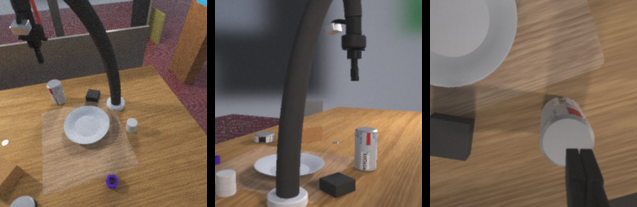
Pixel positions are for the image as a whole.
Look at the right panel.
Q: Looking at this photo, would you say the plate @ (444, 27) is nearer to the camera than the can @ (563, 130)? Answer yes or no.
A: no
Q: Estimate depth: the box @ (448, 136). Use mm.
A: 403 mm
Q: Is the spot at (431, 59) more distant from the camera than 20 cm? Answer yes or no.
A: yes
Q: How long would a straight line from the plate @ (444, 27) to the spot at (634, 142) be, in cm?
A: 35.5 cm
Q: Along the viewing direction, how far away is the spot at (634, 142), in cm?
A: 42.2 cm
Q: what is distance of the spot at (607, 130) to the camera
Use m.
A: 0.420 m
